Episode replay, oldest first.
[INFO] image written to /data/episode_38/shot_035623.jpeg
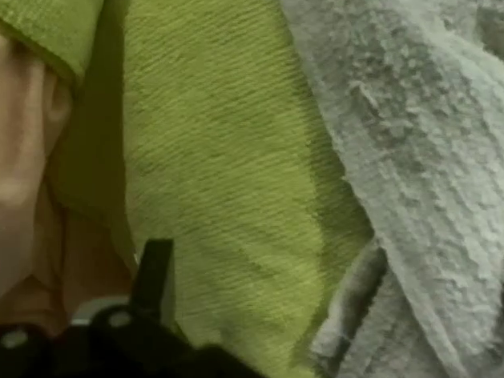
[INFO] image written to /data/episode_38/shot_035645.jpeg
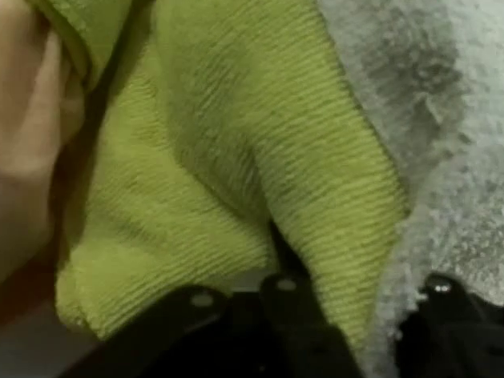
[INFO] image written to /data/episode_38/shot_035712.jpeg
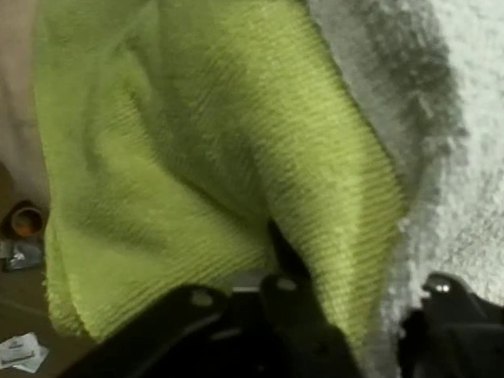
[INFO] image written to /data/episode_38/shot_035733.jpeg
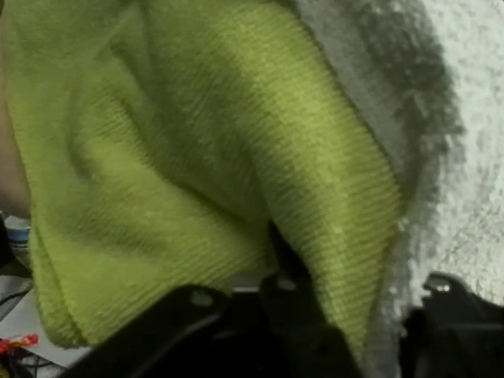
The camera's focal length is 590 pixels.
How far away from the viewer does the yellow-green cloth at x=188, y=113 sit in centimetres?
13.6 cm
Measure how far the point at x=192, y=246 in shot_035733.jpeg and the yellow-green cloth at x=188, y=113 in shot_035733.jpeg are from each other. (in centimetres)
3.1 cm
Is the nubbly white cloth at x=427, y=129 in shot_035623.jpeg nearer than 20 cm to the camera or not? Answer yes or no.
yes
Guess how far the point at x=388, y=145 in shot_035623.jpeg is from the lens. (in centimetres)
15.0 cm
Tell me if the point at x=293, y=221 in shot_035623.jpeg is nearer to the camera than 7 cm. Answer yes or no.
no
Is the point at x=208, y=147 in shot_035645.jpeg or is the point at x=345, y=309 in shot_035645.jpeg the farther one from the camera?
the point at x=208, y=147 in shot_035645.jpeg
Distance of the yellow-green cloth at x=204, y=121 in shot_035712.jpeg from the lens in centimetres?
13.4 cm
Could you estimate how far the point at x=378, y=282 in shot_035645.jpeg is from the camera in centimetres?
12.5 cm
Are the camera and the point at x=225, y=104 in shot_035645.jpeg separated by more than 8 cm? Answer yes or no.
yes
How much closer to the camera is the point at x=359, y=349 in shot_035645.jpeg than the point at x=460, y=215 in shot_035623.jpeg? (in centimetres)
2.1 cm
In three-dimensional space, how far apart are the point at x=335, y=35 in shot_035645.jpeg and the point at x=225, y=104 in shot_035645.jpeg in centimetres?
3.1 cm
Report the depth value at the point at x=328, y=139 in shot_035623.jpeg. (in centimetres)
16.5 cm
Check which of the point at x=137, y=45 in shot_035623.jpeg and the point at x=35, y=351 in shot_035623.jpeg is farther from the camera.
the point at x=137, y=45 in shot_035623.jpeg
